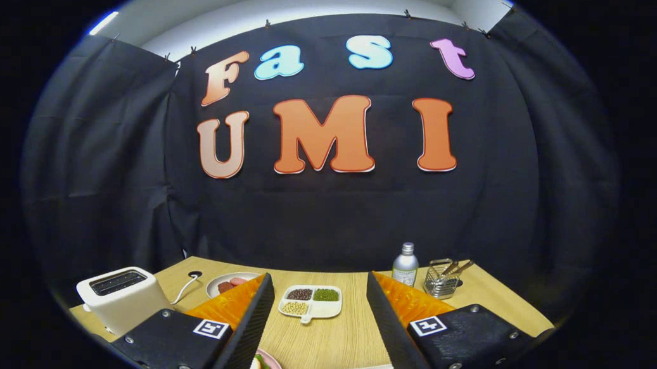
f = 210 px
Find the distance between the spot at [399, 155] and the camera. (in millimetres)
721 mm.

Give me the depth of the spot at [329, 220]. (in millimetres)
Its depth is about 781 mm.

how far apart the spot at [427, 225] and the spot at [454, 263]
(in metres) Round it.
About 0.29 m apart.

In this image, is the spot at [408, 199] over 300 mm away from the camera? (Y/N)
Y

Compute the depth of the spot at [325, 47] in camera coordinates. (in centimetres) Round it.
It's 75 cm away.

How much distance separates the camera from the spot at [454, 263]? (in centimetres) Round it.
About 43 cm from the camera.

